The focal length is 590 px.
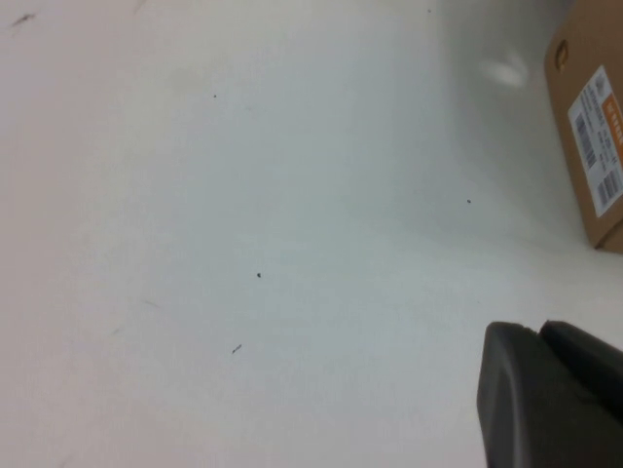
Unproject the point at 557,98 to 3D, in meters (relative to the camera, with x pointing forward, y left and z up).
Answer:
(0.495, -0.207, 0.123)

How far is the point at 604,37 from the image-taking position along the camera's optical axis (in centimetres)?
43.5

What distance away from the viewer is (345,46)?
507mm

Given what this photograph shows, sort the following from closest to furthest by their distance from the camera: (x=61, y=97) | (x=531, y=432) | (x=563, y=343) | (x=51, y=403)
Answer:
(x=531, y=432), (x=563, y=343), (x=51, y=403), (x=61, y=97)

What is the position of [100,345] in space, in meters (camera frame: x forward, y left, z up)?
(0.336, 0.117, -0.056)

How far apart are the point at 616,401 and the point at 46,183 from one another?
373 millimetres

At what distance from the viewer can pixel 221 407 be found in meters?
0.33

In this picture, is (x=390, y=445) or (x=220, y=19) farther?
(x=220, y=19)

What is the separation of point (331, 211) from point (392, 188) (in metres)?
0.05

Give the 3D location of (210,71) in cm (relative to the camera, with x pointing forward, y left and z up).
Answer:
(46.3, 7.6, 13.7)

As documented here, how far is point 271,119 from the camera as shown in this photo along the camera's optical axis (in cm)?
44.7

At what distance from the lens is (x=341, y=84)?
481 mm

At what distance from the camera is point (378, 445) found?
33.1cm

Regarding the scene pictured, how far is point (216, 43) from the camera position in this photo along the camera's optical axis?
480mm

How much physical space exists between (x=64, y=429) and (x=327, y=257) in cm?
18.3

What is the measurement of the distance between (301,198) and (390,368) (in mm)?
132

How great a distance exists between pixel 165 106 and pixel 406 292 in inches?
8.66

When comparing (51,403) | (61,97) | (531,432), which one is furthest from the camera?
(61,97)

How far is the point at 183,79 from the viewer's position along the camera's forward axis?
1.486 feet

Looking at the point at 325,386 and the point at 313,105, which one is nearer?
the point at 325,386

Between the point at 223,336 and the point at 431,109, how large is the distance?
0.858 ft

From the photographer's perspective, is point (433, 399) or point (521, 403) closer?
point (521, 403)

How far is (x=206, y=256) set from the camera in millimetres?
376
